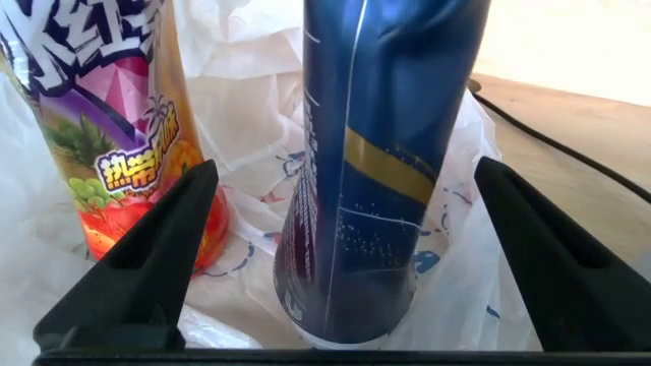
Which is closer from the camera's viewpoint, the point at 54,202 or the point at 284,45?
the point at 54,202

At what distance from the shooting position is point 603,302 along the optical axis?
6.8 centimetres

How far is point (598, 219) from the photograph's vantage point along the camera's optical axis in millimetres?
213

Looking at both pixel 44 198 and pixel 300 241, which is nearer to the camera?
pixel 300 241

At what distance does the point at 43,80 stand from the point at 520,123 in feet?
1.070

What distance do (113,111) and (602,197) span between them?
29.3 cm

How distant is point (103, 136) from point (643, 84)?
1.496 ft

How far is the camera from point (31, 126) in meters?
0.152

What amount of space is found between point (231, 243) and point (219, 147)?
0.272 feet

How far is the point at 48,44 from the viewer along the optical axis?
0.084 m

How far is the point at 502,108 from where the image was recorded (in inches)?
12.62

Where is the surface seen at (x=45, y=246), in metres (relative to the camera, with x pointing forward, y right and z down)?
(0.151, -0.126, 0.029)

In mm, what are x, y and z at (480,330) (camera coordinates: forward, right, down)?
(130, 63, 59)

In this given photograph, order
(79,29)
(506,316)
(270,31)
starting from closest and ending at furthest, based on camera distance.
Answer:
(79,29) → (506,316) → (270,31)

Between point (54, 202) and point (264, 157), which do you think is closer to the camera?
point (54, 202)

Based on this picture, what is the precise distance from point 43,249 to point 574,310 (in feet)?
0.652

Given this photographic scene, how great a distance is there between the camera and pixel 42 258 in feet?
0.485

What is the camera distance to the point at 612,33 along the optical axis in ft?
1.020

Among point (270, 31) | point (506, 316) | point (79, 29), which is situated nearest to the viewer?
point (79, 29)

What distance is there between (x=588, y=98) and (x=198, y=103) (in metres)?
0.385

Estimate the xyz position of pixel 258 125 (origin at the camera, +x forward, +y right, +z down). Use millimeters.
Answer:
(252, -47, -43)

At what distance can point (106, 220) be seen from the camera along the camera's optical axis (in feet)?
0.425

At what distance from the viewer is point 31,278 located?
14.0 cm
